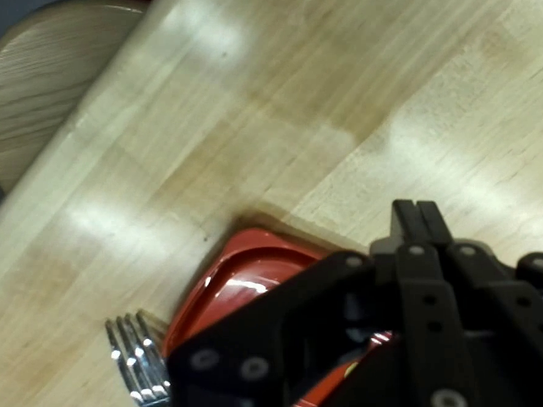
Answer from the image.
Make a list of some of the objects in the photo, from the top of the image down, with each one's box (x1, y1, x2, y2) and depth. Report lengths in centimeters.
- red plate: [163, 228, 354, 407], 21.5 cm
- silver metal fork: [105, 310, 170, 407], 24.5 cm

